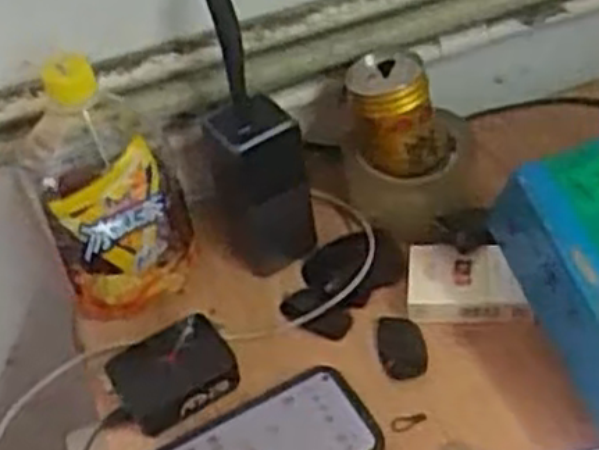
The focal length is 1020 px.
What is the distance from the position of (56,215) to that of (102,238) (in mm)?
33

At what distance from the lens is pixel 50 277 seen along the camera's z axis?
78.6cm

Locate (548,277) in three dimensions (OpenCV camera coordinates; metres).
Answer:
(0.152, 0.032, 0.614)

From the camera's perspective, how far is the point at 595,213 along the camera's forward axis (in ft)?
1.966

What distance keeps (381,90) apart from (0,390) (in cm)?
42.7

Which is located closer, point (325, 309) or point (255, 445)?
point (255, 445)

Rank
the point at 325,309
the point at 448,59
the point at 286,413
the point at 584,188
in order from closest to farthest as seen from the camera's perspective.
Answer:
the point at 584,188
the point at 286,413
the point at 325,309
the point at 448,59

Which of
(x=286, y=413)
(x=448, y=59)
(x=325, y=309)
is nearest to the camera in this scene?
(x=286, y=413)

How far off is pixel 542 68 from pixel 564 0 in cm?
8.0

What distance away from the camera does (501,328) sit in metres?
0.701

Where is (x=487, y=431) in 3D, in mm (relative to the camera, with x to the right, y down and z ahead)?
(120, 132, 648)

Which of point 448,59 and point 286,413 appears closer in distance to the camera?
point 286,413

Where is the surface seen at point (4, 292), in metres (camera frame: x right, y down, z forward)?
(-0.227, 0.052, 0.805)

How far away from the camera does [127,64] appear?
0.701 metres

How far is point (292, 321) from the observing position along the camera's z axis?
2.409 feet

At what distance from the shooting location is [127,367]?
701 mm

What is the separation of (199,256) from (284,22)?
183mm

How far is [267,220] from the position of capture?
73.6 cm

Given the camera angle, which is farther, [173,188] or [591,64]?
[591,64]

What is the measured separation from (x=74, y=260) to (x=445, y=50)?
13.08 inches

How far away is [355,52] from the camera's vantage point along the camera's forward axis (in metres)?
0.764

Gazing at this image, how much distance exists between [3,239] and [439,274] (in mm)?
319

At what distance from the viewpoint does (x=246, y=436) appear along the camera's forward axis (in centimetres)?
65.0
